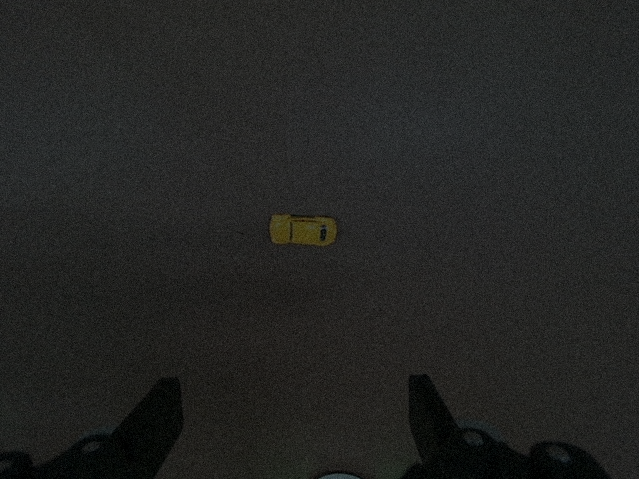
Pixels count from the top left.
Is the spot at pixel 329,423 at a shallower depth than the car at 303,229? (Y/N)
N.

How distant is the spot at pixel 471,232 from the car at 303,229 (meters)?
Roughly 0.269 m.

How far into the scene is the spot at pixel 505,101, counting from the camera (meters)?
The spot at pixel 505,101 sits about 0.575 m away.

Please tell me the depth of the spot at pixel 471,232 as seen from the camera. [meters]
Roughly 0.615 m from the viewpoint.

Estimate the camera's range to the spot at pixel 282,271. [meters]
0.653 m, roughly.

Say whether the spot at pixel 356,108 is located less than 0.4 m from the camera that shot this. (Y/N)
N.

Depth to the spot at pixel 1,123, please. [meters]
Looks like 0.637 m.

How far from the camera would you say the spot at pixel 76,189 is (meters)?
Close to 0.648 m.

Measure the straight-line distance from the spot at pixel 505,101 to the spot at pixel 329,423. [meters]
Roughly 0.611 m.

